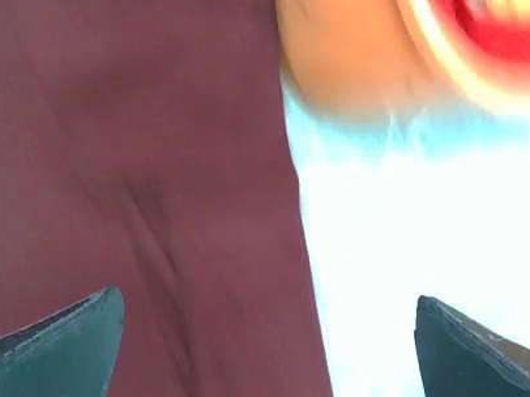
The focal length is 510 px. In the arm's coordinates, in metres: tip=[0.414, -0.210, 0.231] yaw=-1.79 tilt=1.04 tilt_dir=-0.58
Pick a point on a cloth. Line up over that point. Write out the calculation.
Cloth: pixel (81, 77)
Spot straight below the gripper: (111, 284)
Gap right in the picture ~ -0.024 m
Gap up in the picture ~ 0.133 m
Picture right, in the arm's axes = (cos(yaw), sin(yaw)) = (cos(-1.79), sin(-1.79)) = (-0.217, -0.976)
Picture up, in the arm's axes = (-sin(yaw), cos(yaw)) = (0.976, -0.217)
Move = gap right * picture right + gap up * picture up = -0.024 * (-0.217, -0.976) + 0.133 * (0.976, -0.217) = (0.135, -0.005) m
Target = tip + move = (0.414, -0.210) + (0.135, -0.005) = (0.549, -0.215) m
Distance to move = sqrt(0.135**2 + (-0.005)**2) = 0.135 m
Lined up already (within 0.02 m)? 0.135 >= 0.02, so no
